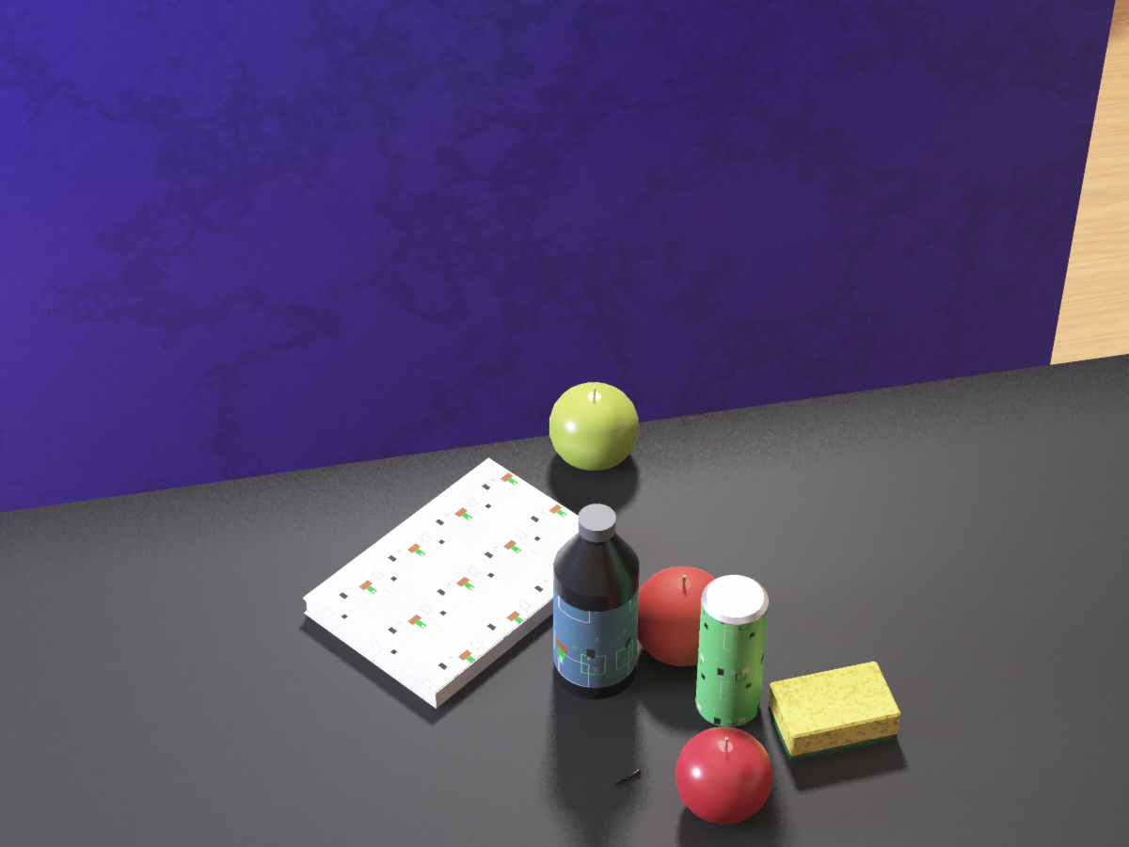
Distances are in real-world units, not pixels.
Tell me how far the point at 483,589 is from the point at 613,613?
0.563 feet

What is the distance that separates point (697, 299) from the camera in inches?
104.77

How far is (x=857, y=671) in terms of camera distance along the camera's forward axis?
209.9 cm

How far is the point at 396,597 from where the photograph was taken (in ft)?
7.14

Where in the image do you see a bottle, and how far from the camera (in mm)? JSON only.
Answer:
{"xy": [596, 608], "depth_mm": 2042}

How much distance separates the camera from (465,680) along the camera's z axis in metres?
2.13

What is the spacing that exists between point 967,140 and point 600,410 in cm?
56.6

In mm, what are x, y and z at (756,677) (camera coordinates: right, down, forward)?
(156, 205, 2064)

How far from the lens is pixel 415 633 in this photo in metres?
2.15

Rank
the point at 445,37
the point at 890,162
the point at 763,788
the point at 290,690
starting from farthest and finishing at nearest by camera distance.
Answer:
the point at 890,162 → the point at 445,37 → the point at 290,690 → the point at 763,788

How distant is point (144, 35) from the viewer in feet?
7.56

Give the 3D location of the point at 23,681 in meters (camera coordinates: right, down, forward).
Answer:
(-0.451, 0.216, 2.132)

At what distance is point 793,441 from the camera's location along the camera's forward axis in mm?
2343

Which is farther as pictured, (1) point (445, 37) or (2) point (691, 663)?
(1) point (445, 37)

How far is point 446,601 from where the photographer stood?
2172mm

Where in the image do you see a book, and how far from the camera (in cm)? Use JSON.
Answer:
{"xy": [451, 583], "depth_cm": 218.8}

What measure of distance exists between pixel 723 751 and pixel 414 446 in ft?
2.69

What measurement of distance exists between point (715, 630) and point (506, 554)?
0.26m

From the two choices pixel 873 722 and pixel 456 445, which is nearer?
pixel 873 722
